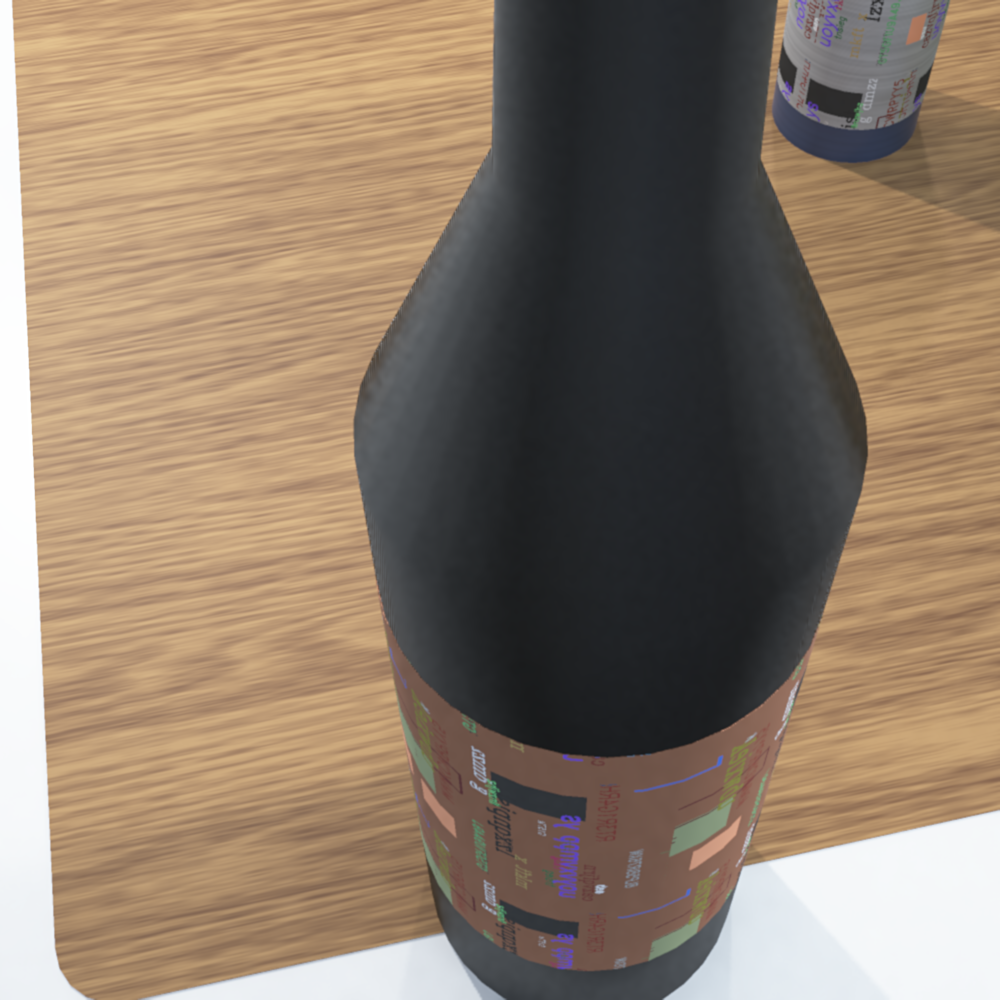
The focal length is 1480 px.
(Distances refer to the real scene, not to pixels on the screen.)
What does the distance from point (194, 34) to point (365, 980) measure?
0.36 metres

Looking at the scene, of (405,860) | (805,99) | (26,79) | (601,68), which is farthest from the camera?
(26,79)

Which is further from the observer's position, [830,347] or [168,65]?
[168,65]

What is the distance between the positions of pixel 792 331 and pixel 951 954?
229 millimetres

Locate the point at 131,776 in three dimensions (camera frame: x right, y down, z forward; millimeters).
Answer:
(-97, 73, 391)

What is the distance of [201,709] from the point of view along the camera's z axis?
1.316 ft

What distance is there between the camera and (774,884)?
371mm

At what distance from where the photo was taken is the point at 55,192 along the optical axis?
514 mm

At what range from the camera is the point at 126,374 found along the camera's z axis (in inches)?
18.40

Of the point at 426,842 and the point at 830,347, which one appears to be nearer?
the point at 830,347

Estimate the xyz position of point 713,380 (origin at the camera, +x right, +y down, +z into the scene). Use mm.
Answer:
(26, -14, 180)

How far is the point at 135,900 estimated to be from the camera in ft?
1.22

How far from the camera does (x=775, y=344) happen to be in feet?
0.60

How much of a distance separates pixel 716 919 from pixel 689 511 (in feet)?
0.57

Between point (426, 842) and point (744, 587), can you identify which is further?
point (426, 842)

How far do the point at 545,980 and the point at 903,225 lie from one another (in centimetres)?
28.7

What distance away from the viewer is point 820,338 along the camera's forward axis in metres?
0.20

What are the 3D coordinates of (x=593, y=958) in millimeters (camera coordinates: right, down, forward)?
(20, 97, 312)

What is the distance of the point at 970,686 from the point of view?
400 millimetres

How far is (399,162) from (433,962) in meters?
0.28

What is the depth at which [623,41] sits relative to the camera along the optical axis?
0.477 ft

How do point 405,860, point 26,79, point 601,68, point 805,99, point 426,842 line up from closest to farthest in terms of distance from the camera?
1. point 601,68
2. point 426,842
3. point 405,860
4. point 805,99
5. point 26,79

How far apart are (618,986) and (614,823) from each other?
0.10 meters
